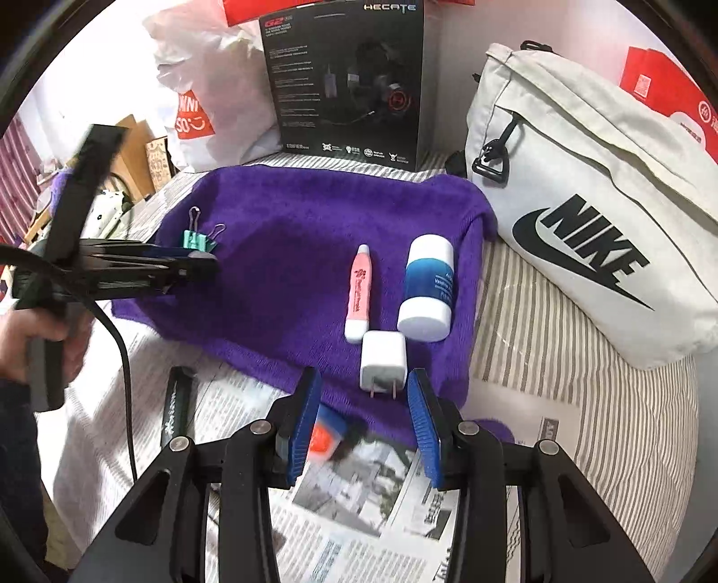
the depth at the black headset box seen at (348, 80)?
About 24.6 centimeters.

Between the pink tube seen at (359, 292) and the bottle seen at (428, 287), how far is it?
About 5.4 centimeters.

depth from camera for the bottle seen at (428, 287)
Estimated at 17.8 centimeters.

So how far away from us is the surface at (141, 272) in this picture?
I'd say 12.7 centimeters.

How long would a straight line from the black pen seen at (177, 408) to the surface at (283, 121) be?
roughly 38.2 centimeters

Depth reading at the black pen seen at (177, 408)?
It's roughly 16.4 centimeters from the lens.

Say which is more distant from the camera: the charger plug seen at (384, 356) or the pink tube seen at (359, 292).
the pink tube

